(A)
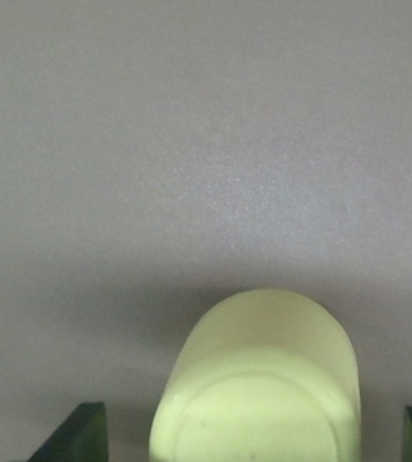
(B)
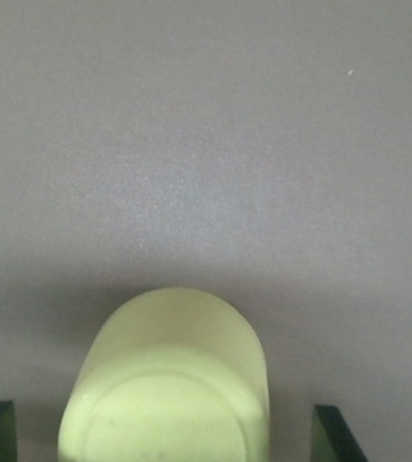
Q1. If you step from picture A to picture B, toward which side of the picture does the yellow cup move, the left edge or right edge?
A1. left edge

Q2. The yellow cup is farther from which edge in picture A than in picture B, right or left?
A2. left

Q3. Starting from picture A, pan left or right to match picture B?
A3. right

